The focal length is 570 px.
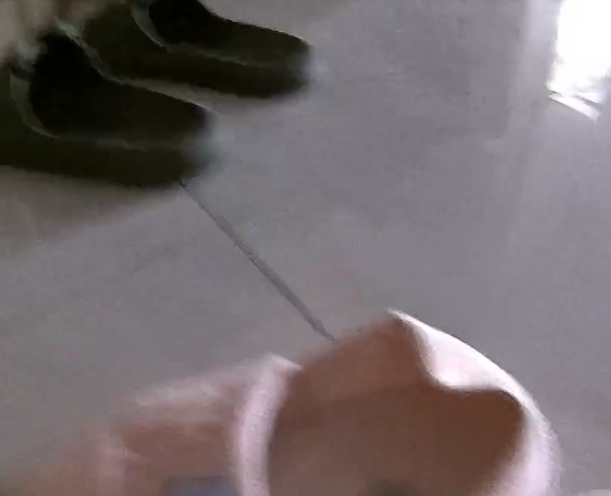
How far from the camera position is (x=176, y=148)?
35.9cm

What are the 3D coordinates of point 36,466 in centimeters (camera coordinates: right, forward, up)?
(-12.1, 22.4, -9.3)

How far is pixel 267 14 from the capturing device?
592 mm

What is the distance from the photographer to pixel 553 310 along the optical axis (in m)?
0.293

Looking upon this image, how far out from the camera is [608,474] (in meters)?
0.222

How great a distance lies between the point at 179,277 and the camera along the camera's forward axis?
0.306 meters

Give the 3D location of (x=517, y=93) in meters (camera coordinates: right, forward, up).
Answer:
(0.184, 0.473, 0.141)

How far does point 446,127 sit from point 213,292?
23.0cm

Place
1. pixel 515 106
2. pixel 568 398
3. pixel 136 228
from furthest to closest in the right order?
pixel 515 106
pixel 136 228
pixel 568 398

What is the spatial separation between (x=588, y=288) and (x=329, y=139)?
20.1cm

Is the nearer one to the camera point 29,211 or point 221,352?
point 221,352

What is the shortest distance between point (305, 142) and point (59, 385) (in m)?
0.234

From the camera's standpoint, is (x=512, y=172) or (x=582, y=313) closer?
(x=582, y=313)

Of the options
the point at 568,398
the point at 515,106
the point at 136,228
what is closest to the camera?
the point at 568,398

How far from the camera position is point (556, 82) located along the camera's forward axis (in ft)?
1.643

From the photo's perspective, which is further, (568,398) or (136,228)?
(136,228)

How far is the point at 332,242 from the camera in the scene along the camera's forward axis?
12.89 inches

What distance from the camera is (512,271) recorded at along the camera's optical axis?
12.32 inches

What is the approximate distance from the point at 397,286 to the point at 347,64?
26.9cm

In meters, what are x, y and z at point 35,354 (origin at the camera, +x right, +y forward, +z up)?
(-0.138, 0.268, -0.050)

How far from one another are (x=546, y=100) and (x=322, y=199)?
0.254 m

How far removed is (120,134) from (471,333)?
0.270 metres

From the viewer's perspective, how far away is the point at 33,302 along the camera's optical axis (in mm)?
294
